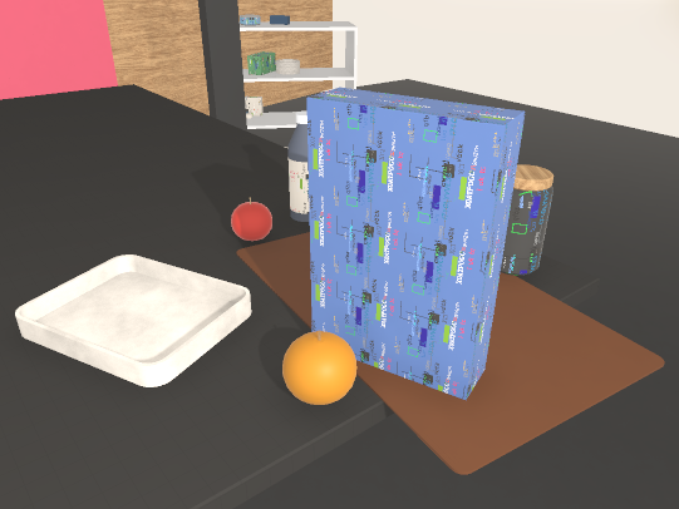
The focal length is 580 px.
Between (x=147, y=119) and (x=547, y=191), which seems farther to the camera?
(x=147, y=119)

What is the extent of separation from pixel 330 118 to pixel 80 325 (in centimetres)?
39.6

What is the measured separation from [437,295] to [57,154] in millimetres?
1060

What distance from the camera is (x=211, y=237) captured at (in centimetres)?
90.6

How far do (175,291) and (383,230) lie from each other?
341mm

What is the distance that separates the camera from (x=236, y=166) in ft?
3.994

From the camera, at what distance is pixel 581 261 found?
2699 millimetres

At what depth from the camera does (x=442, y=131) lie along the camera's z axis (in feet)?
1.538

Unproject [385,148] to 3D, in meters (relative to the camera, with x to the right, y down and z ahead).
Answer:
(0.040, -0.092, 0.502)

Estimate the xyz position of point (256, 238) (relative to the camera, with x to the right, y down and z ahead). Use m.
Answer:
(-0.125, -0.024, 0.877)

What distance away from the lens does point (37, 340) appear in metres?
0.652

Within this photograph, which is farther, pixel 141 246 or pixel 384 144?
pixel 141 246

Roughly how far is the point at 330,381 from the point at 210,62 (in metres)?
1.553

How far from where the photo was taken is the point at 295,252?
854 millimetres

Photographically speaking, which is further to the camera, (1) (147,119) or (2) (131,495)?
(1) (147,119)

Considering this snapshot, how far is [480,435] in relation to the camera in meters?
0.523

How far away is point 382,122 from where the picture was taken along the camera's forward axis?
494 millimetres

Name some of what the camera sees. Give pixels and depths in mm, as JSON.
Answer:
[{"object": "jar", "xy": [527, 220], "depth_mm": 749}, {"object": "box", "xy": [409, 228], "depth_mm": 521}, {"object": "tray", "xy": [136, 317], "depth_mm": 696}]
